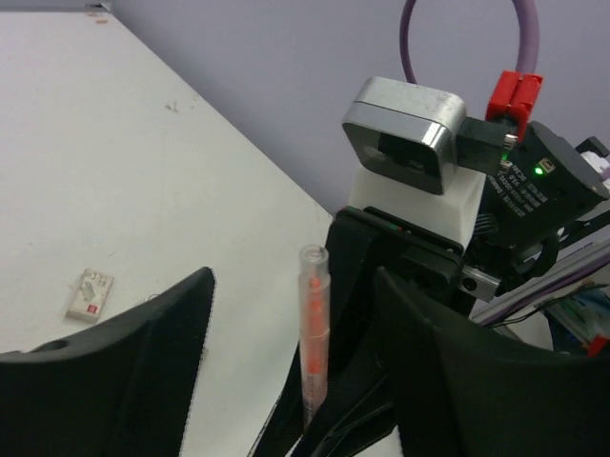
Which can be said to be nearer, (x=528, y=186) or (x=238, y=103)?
(x=528, y=186)

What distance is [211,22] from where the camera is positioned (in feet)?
2.386

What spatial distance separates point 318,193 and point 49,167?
1.613 feet

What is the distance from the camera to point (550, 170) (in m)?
0.180

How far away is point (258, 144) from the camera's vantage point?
2.660ft

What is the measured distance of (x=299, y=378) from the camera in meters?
0.157

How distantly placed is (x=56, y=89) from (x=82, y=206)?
0.221 m

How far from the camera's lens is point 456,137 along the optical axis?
0.130m

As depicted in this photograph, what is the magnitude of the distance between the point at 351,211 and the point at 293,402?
0.282 feet

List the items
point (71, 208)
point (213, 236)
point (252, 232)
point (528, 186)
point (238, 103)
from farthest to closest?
1. point (238, 103)
2. point (252, 232)
3. point (213, 236)
4. point (71, 208)
5. point (528, 186)

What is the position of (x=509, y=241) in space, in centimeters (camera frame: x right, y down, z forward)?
(11.0, 0.6, 20.5)

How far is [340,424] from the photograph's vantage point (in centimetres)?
15.0

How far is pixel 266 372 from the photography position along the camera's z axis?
0.479m

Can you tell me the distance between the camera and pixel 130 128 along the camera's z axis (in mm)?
594

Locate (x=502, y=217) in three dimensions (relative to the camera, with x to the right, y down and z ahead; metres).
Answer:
(0.104, -0.008, 0.200)

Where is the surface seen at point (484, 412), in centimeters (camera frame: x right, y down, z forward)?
(3.0, 3.1, 6.4)

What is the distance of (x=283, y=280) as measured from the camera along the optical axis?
23.36 inches

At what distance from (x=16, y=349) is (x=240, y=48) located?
62.6 cm

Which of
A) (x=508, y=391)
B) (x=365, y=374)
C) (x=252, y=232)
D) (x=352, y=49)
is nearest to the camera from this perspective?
(x=508, y=391)

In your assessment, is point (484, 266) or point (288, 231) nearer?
point (484, 266)

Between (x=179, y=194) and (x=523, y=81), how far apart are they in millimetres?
522

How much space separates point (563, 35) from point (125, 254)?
0.687m

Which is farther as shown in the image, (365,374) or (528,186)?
(528,186)
